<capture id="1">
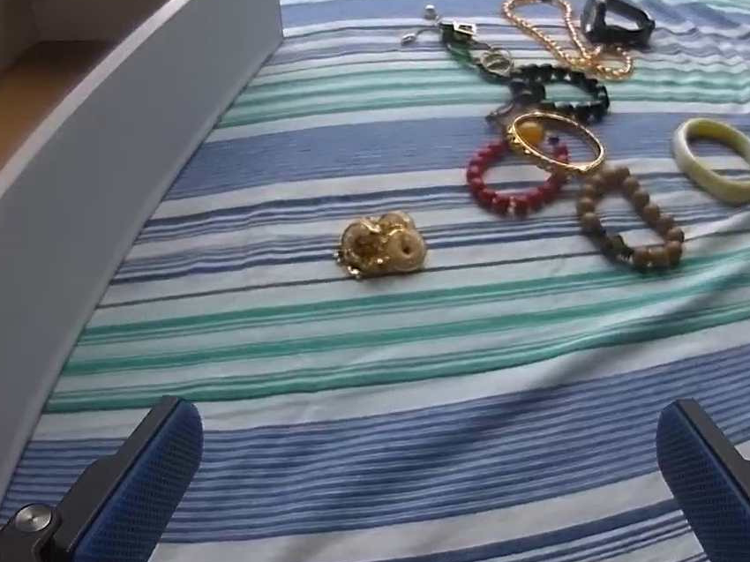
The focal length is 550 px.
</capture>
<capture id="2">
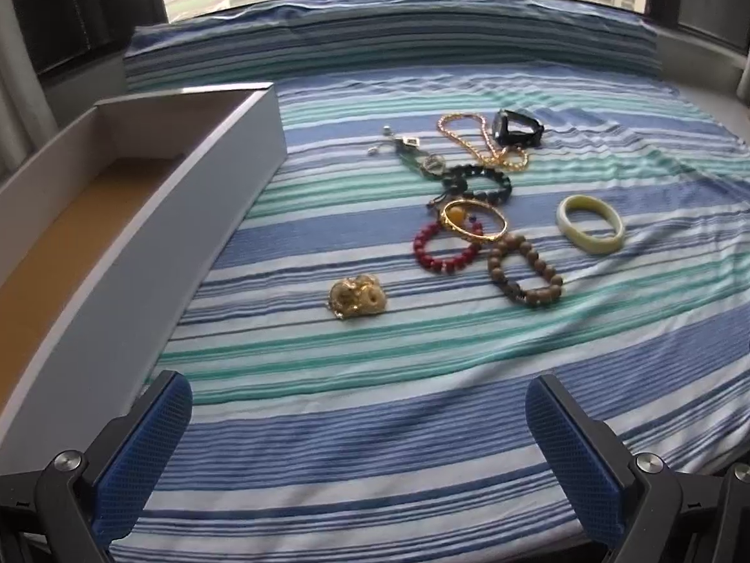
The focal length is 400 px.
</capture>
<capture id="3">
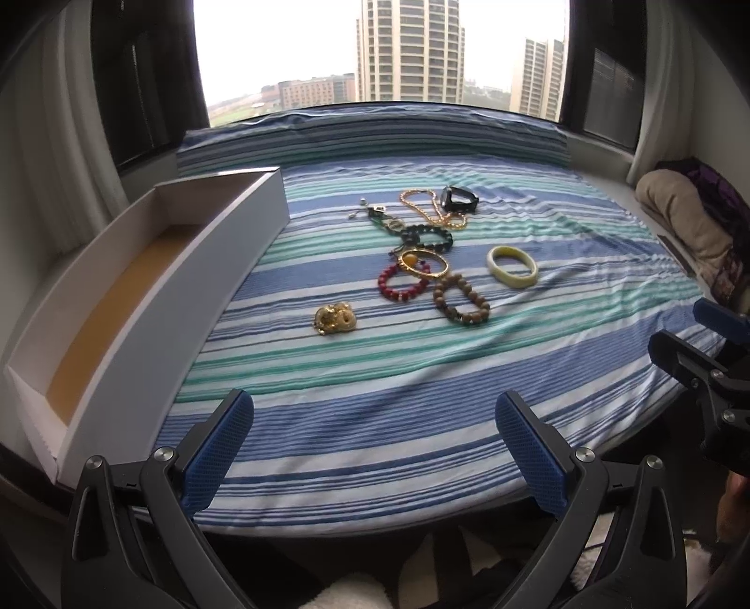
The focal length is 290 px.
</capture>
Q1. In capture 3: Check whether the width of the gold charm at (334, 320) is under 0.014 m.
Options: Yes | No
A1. No

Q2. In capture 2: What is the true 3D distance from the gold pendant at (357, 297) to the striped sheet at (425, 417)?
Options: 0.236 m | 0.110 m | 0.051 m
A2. 0.110 m

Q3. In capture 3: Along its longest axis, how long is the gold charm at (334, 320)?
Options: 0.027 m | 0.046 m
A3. 0.046 m

